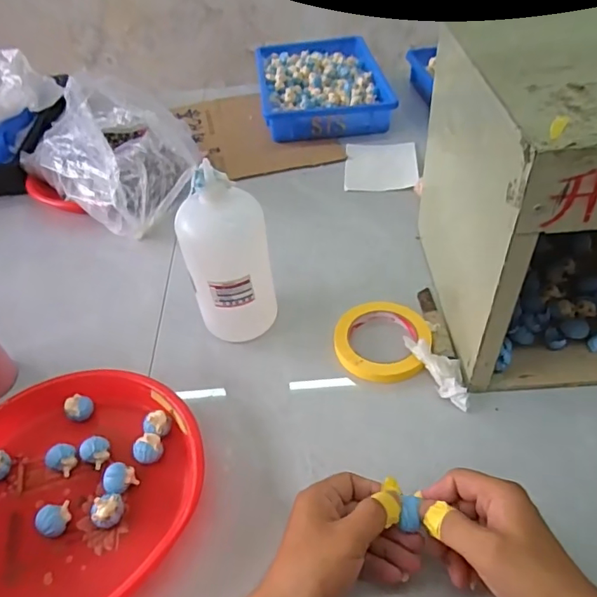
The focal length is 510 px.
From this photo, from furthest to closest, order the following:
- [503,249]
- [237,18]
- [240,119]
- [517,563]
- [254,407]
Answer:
[237,18], [240,119], [254,407], [503,249], [517,563]

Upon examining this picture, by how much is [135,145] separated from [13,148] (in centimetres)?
23.2

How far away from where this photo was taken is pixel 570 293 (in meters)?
0.578

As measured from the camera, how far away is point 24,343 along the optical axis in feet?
2.074

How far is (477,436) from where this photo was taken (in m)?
0.498

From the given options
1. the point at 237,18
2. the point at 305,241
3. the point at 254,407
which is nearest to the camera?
the point at 254,407

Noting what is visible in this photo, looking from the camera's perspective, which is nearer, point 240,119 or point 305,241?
point 305,241

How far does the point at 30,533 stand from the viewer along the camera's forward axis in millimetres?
455

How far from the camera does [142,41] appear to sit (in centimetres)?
200.2

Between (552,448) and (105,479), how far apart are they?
424mm

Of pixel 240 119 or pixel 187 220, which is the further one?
pixel 240 119

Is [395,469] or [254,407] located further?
[254,407]

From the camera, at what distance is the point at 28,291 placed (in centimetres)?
69.8

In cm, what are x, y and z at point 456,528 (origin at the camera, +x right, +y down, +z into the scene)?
(11.3, 16.4, 36.1)

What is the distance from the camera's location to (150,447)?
0.489m

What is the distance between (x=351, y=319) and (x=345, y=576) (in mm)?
303

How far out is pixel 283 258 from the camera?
2.274 ft

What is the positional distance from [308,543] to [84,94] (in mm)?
620

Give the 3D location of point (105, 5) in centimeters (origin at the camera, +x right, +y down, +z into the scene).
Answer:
(-72.9, -110.9, 191.2)

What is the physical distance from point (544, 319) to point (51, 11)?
2.092 meters

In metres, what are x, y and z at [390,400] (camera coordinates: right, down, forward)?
(0.096, 0.106, 0.527)

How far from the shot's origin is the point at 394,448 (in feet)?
1.633

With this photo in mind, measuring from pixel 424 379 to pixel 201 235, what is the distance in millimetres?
279
